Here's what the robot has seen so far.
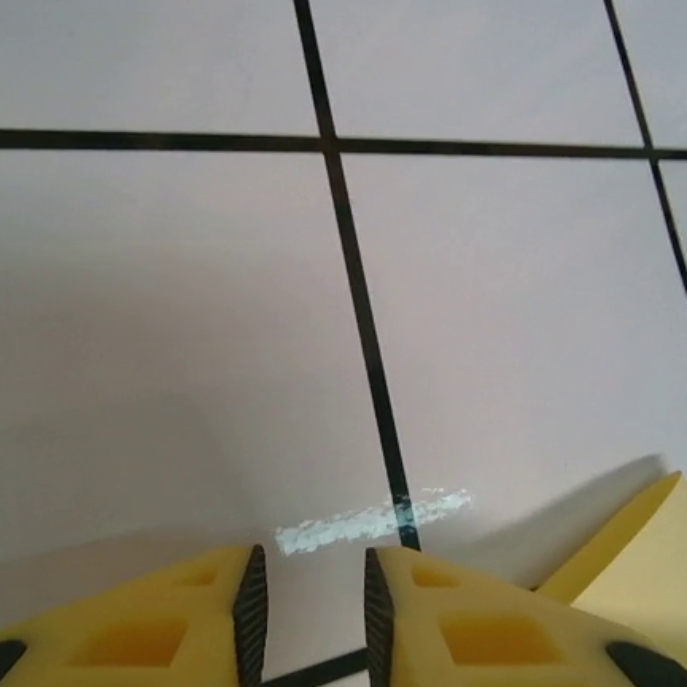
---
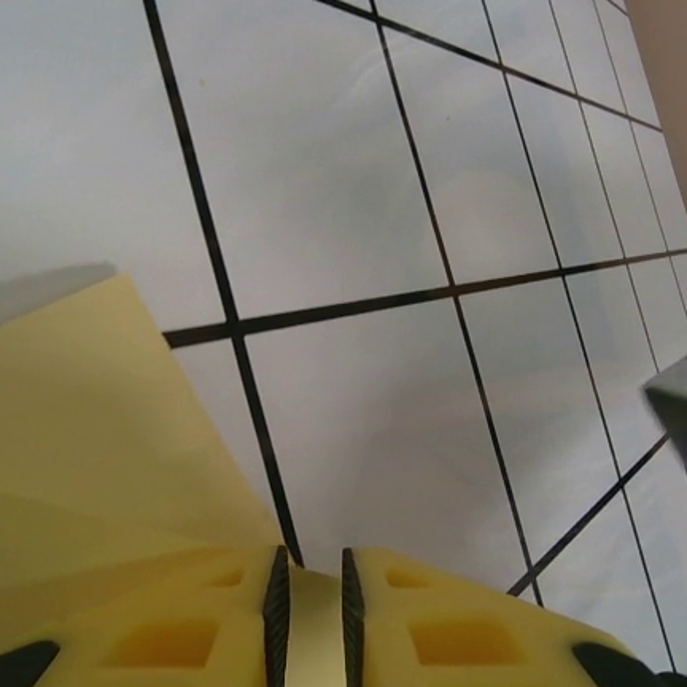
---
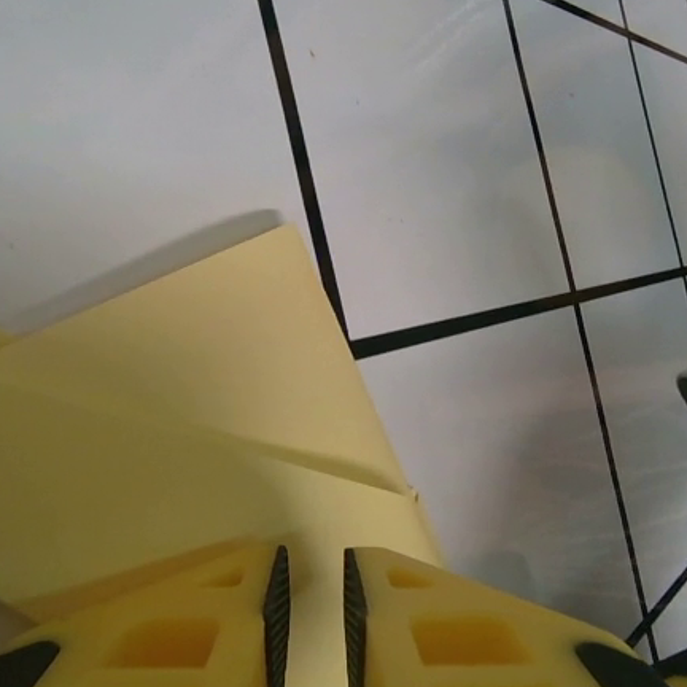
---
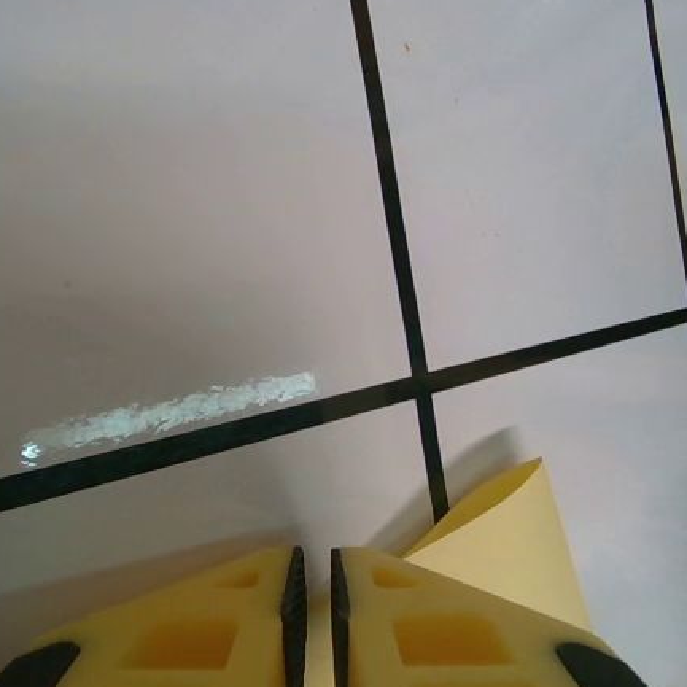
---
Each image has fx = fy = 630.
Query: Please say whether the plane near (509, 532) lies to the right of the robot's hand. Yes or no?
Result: Yes.
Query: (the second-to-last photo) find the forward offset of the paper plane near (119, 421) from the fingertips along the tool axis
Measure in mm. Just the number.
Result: 6
